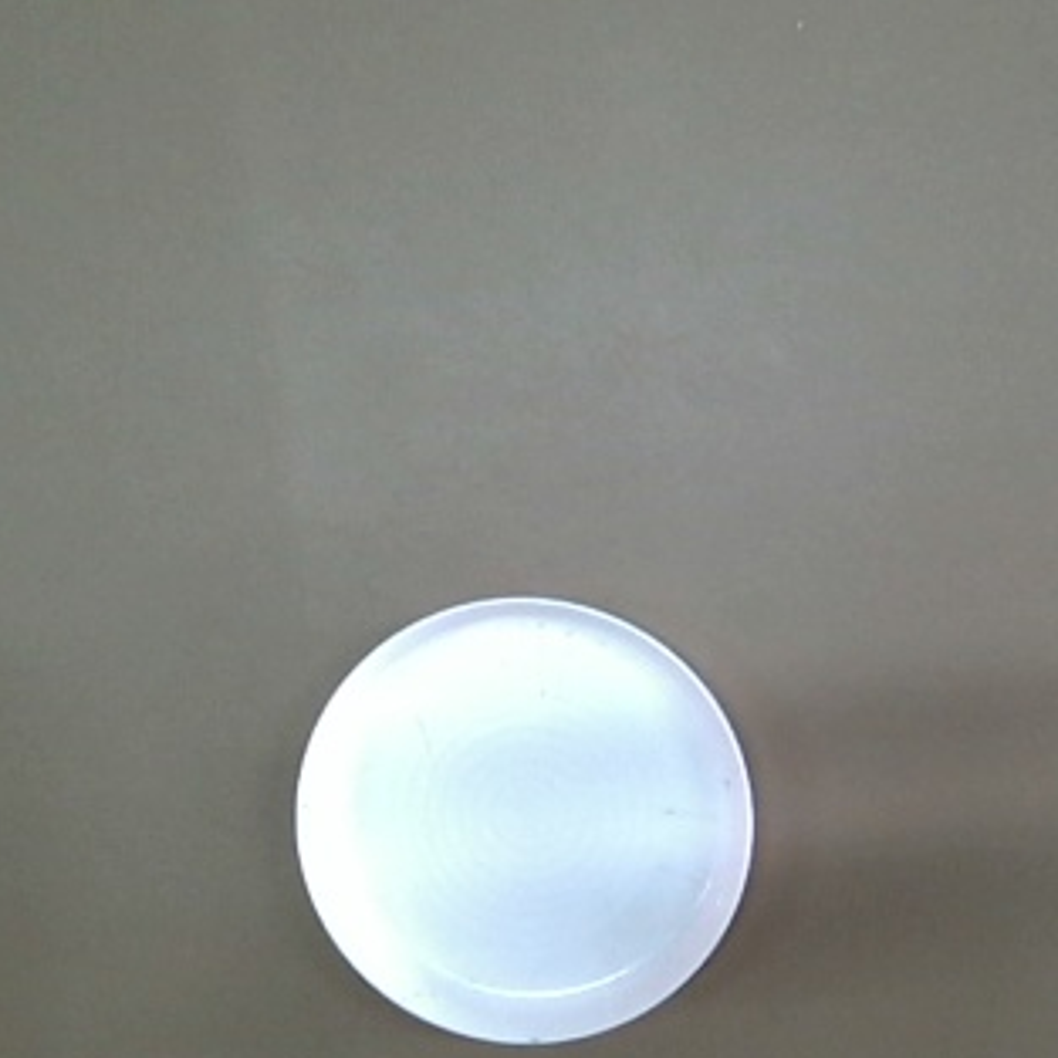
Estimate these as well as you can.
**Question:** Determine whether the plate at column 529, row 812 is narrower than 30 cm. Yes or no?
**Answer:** Yes.

